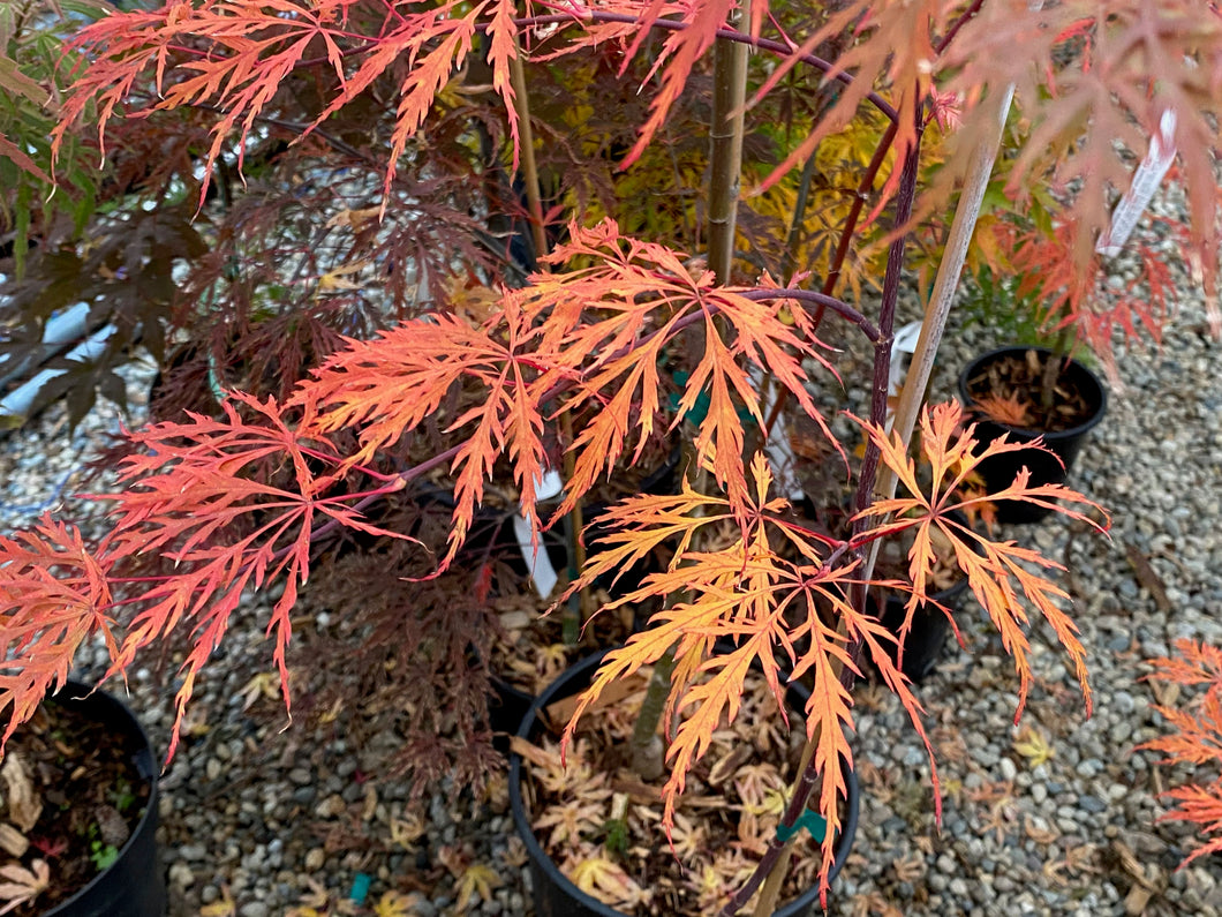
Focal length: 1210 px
Q1. How far from the camera would you say the black plastic nursery pot at [1053, 440] is (mm)?
A1. 1415 millimeters

Q2. Could you tell me how long the black plastic nursery pot at [1053, 440] is in the real world (mm)?
A2. 218 millimeters

Q3. please estimate depth for the bamboo stake at [538, 242]
Report lengths in mm.
A3. 946 millimeters

